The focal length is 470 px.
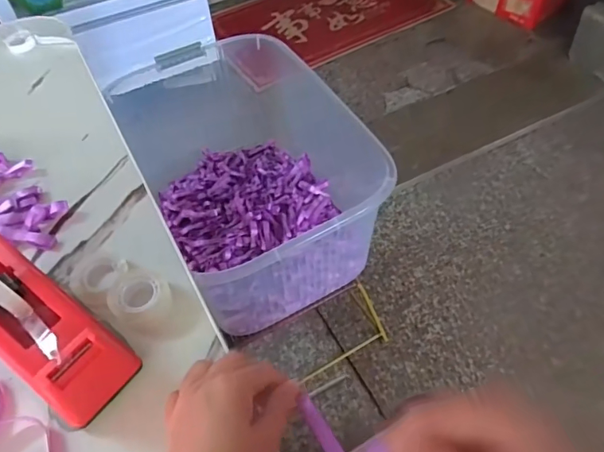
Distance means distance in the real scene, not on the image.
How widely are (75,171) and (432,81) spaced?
4.929 feet

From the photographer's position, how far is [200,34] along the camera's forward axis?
1675 mm

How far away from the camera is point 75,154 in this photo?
51.5 centimetres

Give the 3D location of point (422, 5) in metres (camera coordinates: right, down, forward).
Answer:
(0.568, -1.038, 2.222)

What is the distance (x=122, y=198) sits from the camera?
1.544 feet

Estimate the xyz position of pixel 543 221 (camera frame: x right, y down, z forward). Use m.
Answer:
(0.698, -0.014, 1.367)

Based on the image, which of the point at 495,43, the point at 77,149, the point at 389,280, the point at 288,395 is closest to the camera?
the point at 288,395

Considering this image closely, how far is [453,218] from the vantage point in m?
1.377

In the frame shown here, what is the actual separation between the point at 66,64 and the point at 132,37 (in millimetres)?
1121

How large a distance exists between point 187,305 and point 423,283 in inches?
37.36

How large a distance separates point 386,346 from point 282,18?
1.590 metres

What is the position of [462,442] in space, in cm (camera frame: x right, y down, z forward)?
(6.7, 9.0, 19.6)

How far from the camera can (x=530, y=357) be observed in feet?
3.710

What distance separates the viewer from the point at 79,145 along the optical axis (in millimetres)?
523

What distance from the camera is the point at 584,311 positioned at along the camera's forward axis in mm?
1200

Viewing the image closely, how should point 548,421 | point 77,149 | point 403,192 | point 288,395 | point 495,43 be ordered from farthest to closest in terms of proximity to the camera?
point 495,43, point 403,192, point 548,421, point 77,149, point 288,395

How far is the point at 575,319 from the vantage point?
1194mm

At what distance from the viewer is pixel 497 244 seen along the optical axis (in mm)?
1316

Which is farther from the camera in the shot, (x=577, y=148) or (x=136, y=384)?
(x=577, y=148)

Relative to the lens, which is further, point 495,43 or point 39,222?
point 495,43

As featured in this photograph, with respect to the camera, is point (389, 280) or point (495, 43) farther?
point (495, 43)

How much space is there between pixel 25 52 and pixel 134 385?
507 mm

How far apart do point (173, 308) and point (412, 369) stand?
0.832 m
